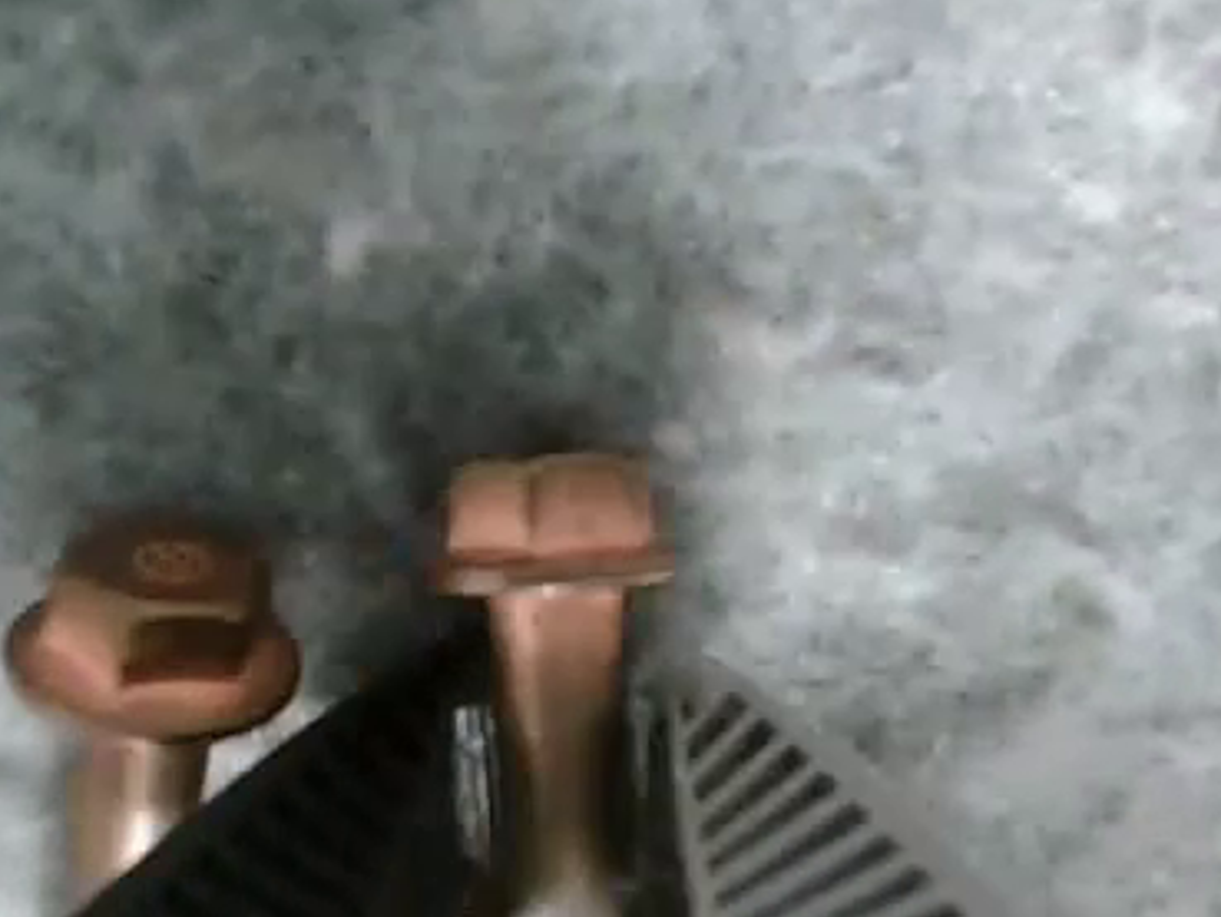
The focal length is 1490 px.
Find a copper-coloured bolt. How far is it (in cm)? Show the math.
Position in the image: (153, 643)
Endpoints: (68, 717), (296, 647)
Apparent size = √((296 − 68)² + (717 − 647)²) = 239 px
Real size ≈ 1.6 cm
Distance from the camera = focal length × real size ÷ apparent size = 1490 × 1.6 ÷ 239 = 10.0 cm
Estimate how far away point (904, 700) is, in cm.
12.2
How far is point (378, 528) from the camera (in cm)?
11.3
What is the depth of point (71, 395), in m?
0.107
